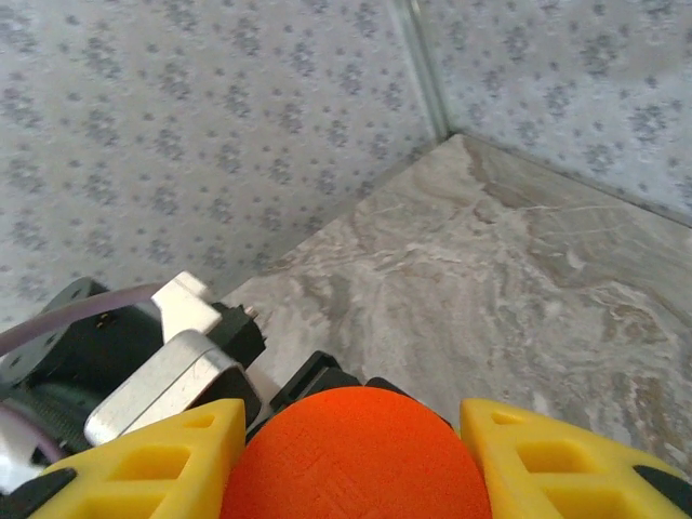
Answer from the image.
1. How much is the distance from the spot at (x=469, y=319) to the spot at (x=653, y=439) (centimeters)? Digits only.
19.3
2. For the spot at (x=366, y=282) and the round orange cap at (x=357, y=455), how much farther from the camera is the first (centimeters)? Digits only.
50.6
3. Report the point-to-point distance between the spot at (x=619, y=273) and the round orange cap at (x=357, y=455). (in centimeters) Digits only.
46.3
